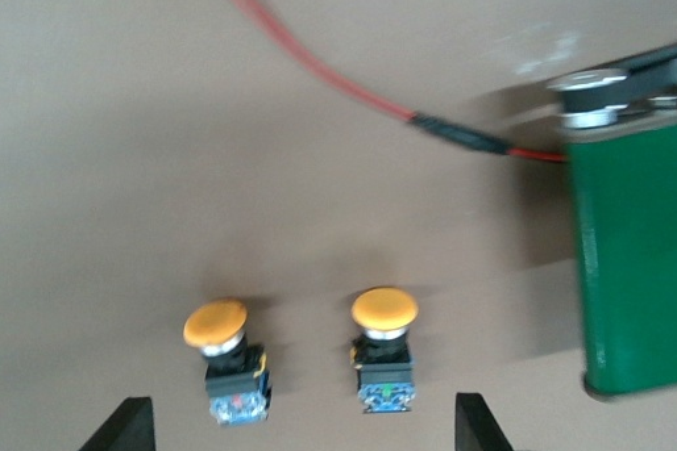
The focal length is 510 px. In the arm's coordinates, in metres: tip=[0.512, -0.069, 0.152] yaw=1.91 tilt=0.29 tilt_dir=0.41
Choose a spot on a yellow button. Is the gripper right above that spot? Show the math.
Yellow button: pixel (383, 309)
Going straight down, the gripper lands at: (316, 219)
Error right in the picture ≈ 0.039 m
Error up in the picture ≈ -0.051 m
Picture right, in the arm's axes = (cos(yaw), sin(yaw)) = (cos(1.91), sin(1.91)) = (-0.333, 0.943)
Picture up, in the arm's axes = (-sin(yaw), cos(yaw)) = (-0.943, -0.333)
Move = error right × picture right + error up × picture up = 0.039 × (-0.333, 0.943) + (-0.051) × (-0.943, -0.333) = (0.035, 0.054) m
Target = tip + move = (0.512, -0.069) + (0.035, 0.054) = (0.547, -0.015) m
Distance to move = √(0.035² + 0.054²) = 0.064 m
Lined up (within 0.02 m)? 0.064 ≥ 0.02, so no
